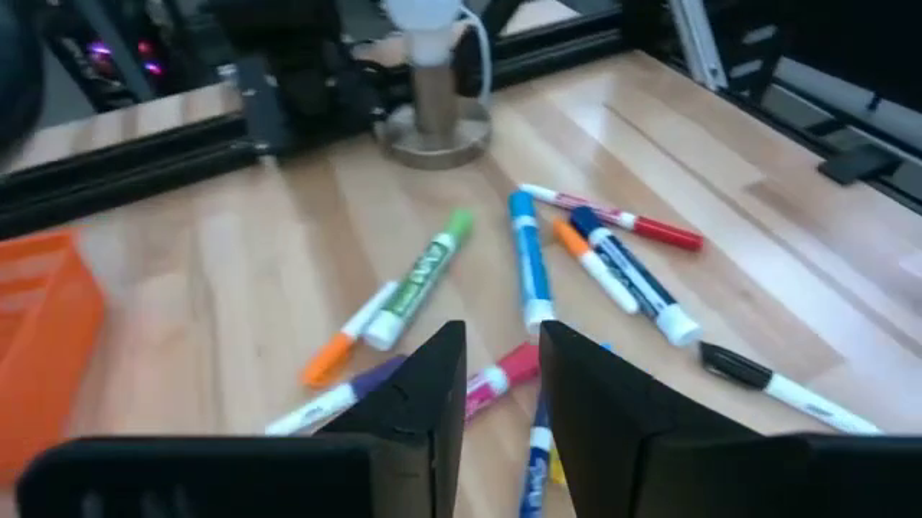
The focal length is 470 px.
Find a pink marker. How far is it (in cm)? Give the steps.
Pixel: (641, 225)
Endpoints: (518, 187), (701, 244)
Apparent span = sqrt((701 - 518)**2 + (244 - 187)**2) = 192 px
Actual span ~ 13.7 cm
Depth = focal length * actual span / apparent span = 470 * 13.7 / 192 = 33.5 cm
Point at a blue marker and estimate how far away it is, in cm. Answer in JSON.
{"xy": [533, 275], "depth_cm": 29.4}
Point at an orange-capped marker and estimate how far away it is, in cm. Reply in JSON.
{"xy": [602, 274], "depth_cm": 30.0}
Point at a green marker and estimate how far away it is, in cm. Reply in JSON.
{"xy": [382, 333], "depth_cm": 27.7}
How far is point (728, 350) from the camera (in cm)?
25.6
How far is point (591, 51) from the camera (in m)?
0.496
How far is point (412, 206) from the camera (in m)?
0.371
